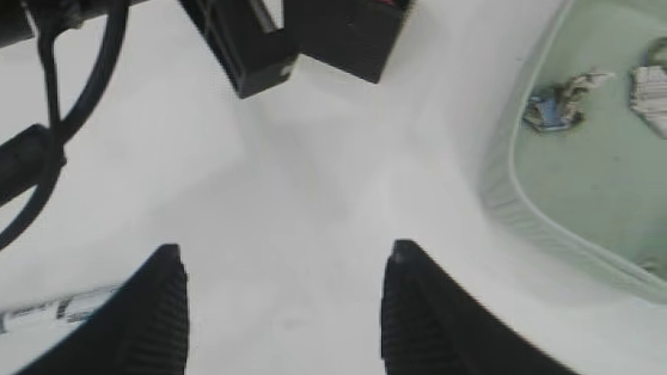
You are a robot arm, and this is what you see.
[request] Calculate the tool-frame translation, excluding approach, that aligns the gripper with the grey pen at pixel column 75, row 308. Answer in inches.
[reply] left 4.8 inches, then down 6.7 inches
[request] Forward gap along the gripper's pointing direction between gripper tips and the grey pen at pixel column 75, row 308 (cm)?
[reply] 18.6 centimeters
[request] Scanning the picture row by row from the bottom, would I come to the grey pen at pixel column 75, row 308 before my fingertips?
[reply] yes
